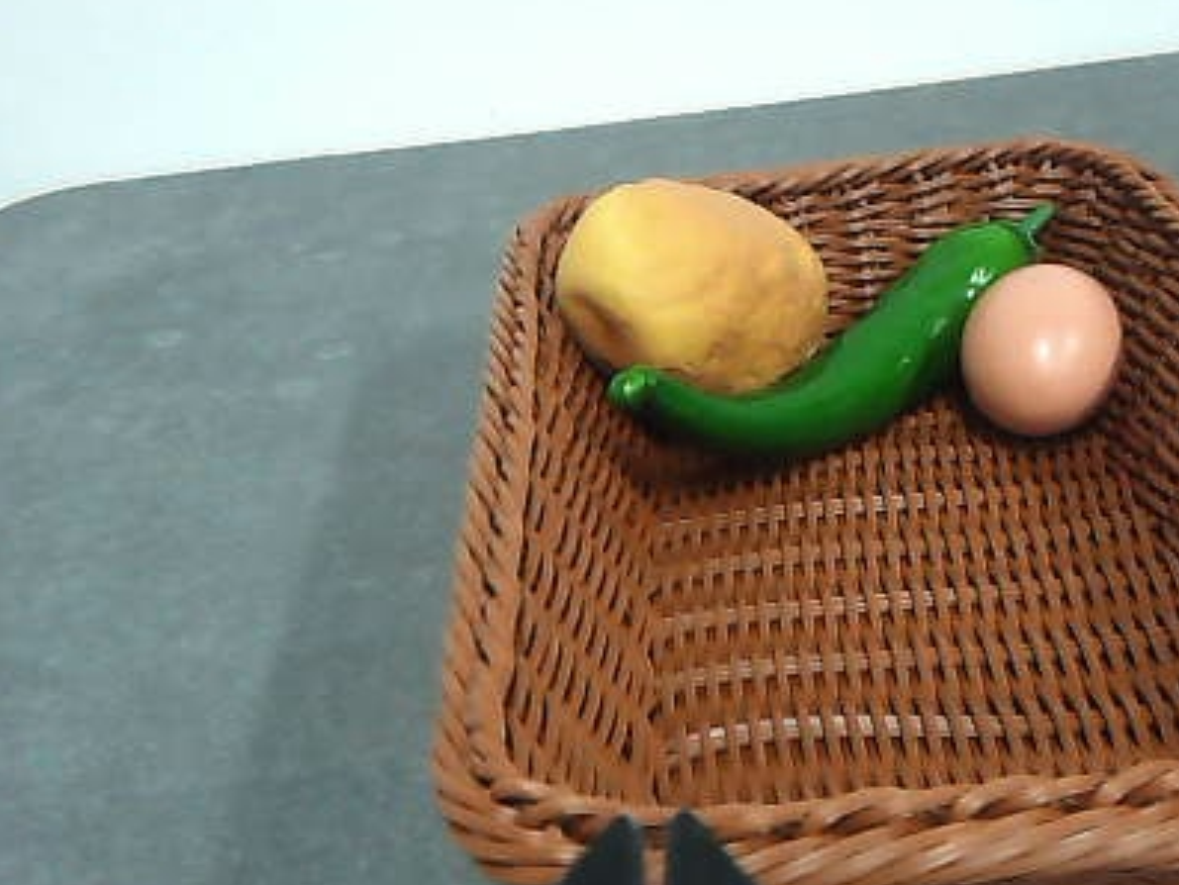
A gripper closing on the pale brown egg seen at [1046, 348] needs an opening of about 1.7 inches.
The vector from the matte orange rounded fruit seen at [693, 283] to the green chilli pepper seen at [841, 366] has a length of 2.2 inches.
Of the matte orange rounded fruit seen at [693, 283] and the brown woven wicker basket seen at [928, 856], the shallower in depth is the brown woven wicker basket.
